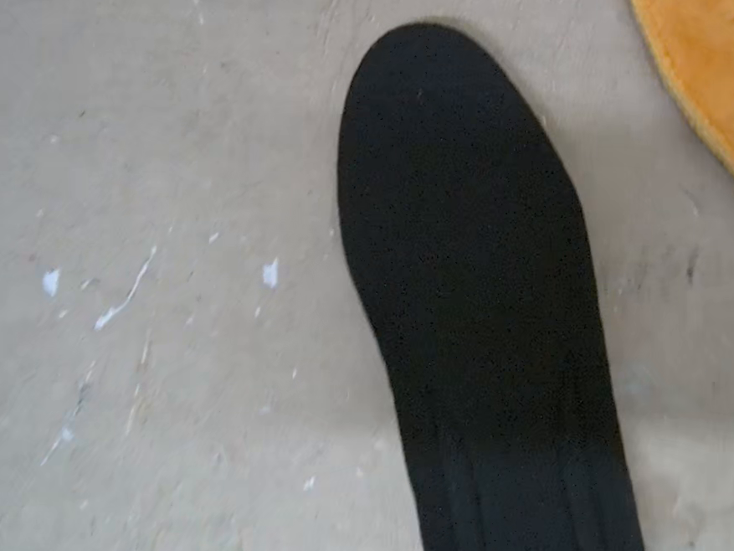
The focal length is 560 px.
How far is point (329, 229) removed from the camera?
0.662 ft

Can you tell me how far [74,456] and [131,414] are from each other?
0.020 metres

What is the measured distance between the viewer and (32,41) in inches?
9.24

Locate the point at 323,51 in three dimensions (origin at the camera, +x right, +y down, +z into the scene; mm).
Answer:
(-13, -74, 217)

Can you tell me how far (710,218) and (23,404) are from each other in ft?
0.771

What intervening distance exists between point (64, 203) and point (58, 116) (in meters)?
0.030

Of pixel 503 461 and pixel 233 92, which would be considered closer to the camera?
pixel 503 461

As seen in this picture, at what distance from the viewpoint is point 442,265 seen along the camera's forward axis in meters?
0.184

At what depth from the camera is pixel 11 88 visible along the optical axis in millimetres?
232

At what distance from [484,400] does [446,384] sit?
0.013 meters

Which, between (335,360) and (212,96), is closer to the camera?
(335,360)

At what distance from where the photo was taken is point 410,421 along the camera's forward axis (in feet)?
0.578

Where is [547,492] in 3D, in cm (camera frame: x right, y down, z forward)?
(5.6, 6.2, 16.2)

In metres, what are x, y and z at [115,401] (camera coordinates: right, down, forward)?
(-0.078, 0.039, 0.200)

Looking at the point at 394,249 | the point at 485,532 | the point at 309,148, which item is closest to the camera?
the point at 485,532

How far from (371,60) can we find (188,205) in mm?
78

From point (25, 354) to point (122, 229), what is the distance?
4.8 cm

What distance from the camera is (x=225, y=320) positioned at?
20.0 centimetres

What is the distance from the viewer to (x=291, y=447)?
0.187 m

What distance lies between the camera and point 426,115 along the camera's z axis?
0.197m

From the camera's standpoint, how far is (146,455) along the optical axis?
0.637 ft

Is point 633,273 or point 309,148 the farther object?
point 309,148

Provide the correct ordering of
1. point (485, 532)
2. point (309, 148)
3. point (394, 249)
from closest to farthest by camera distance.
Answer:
point (485, 532) < point (394, 249) < point (309, 148)
